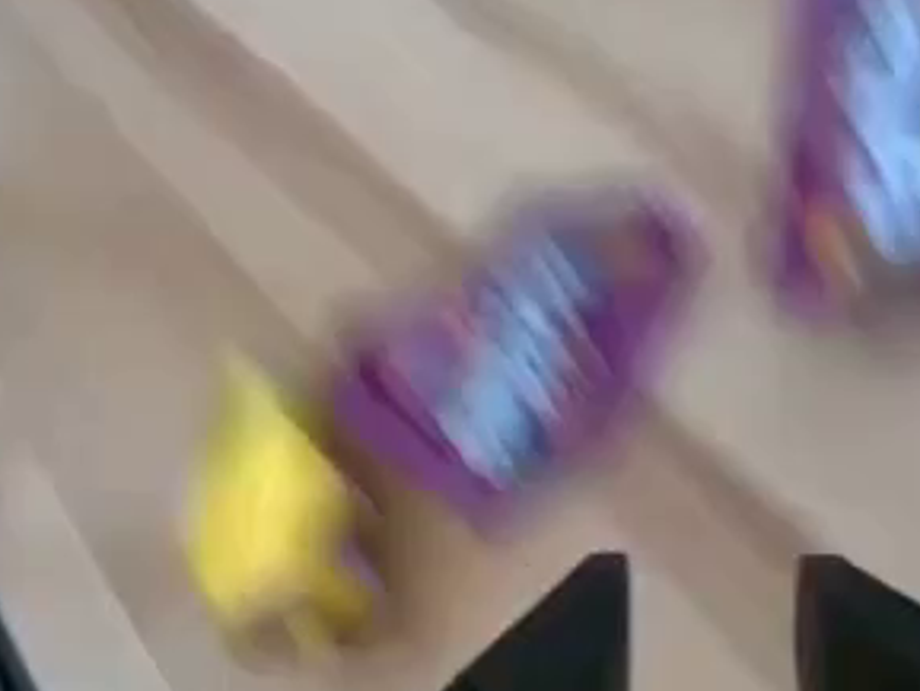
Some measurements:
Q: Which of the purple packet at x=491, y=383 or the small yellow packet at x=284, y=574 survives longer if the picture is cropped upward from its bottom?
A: the purple packet
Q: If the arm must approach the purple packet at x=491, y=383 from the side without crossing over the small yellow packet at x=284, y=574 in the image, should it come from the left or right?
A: right
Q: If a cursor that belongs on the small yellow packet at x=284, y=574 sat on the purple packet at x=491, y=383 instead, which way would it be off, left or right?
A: right
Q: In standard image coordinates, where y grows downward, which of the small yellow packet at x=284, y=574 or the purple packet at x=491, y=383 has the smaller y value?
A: the purple packet
